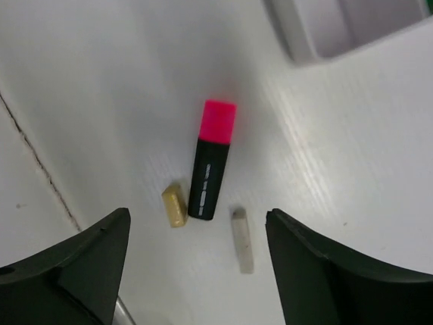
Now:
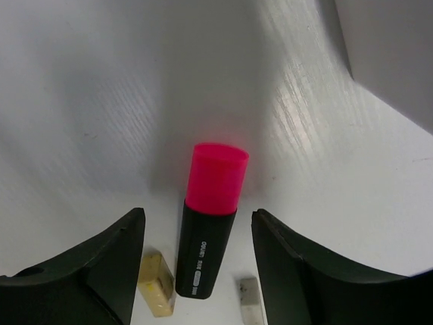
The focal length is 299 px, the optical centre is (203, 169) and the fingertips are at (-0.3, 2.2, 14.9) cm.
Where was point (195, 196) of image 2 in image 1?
[204, 129]
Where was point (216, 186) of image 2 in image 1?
[218, 122]
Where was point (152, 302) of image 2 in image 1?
[171, 213]
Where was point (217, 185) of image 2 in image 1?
[218, 120]
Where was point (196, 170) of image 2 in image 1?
[206, 112]
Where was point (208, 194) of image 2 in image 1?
[213, 127]
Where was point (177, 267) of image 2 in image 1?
[190, 196]
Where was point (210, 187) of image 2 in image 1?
[214, 122]
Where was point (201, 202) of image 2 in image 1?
[209, 133]
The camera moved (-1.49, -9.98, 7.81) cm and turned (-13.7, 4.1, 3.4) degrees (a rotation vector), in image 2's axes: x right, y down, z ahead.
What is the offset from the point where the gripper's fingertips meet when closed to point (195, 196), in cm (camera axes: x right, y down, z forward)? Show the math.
Match in image 1: (204, 129)
Lens distortion: small
Corrected for the turn = (204, 129) rotated by (13.7, -4.1, -3.4) degrees = (177, 53)
Shift in y = 53 - 196 = -143 px
Pixels from centre = 53 - 169 = -116 px
Depth = (focal length · move down - pixels from centre · move ahead) / shift = (299 · (-9.98) - (-116) · 7.81) / (-143) = (-2984.02 - (-905.96)) / (-143) = -2078.06 / (-143) = 14.5 cm
Right of the camera = (x - centre x) · depth / focal length = (195 - 203) · 14.5 / 299 = -0.4 cm
Down from the camera = (y - centre y) · depth / focal length = (196 - 169) · 14.5 / 299 = 1.3 cm
From the fingertips = (right, down, depth) - fingertips = (-0.4, 1.3, 14.5) - (-0.3, 2.2, 14.9) = (-0.1, -0.9, -0.4) cm
Would closing now pinch that exact spot? yes
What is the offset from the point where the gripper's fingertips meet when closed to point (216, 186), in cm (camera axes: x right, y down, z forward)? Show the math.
Match in image 1: (218, 122)
Lens distortion: small
Corrected for the turn = (218, 122) rotated by (13.7, -4.1, -3.4) degrees = (192, 44)
Shift in y = 44 - 186 = -142 px
Pixels from centre = 44 - 169 = -125 px
Depth = (focal length · move down - pixels from centre · move ahead) / shift = (299 · (-9.98) - (-125) · 7.81) / (-142) = (-2984.02 - (-976.25)) / (-142) = -2007.77 / (-142) = 14.1 cm
Right of the camera = (x - centre x) · depth / focal length = (216 - 203) · 14.1 / 299 = 0.6 cm
Down from the camera = (y - centre y) · depth / focal length = (186 - 169) · 14.1 / 299 = 0.8 cm
From the fingertips = (right, down, depth) - fingertips = (0.6, 0.8, 14.1) - (-0.3, 2.2, 14.9) = (0.9, -1.4, -0.8) cm
Would closing now pinch that exact spot? maybe
